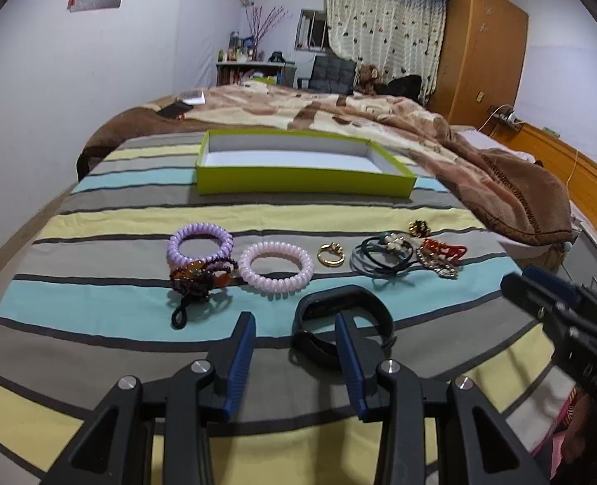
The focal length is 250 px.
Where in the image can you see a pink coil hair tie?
(277, 271)

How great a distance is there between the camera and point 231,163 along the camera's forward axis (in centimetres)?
32.7

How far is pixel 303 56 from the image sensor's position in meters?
2.217

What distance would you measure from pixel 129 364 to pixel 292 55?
9.809 ft

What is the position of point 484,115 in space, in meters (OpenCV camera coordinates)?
(1.481, -1.028, 1.419)

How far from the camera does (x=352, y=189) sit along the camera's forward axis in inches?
11.72

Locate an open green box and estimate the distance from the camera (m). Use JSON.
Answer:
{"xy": [298, 181], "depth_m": 0.275}

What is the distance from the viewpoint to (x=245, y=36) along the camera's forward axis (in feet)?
6.872

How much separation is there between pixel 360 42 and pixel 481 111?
1.396 m

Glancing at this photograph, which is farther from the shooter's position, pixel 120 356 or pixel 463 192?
pixel 463 192

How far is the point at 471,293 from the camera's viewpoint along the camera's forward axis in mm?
196

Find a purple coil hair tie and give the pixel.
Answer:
[201, 243]

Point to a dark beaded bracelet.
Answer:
(201, 277)

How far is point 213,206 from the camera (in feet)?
0.798

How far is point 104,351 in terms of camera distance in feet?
0.361

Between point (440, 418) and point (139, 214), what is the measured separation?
0.275m

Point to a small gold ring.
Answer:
[331,254]

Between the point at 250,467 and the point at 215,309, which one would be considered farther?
the point at 215,309

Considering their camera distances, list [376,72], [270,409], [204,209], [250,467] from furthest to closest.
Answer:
[376,72]
[204,209]
[270,409]
[250,467]

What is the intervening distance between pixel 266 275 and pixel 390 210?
0.582ft

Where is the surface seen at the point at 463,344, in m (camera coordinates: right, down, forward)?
(0.125, 0.075, 0.150)

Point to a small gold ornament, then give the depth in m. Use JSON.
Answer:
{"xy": [419, 227], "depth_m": 0.257}

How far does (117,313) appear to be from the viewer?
0.134m
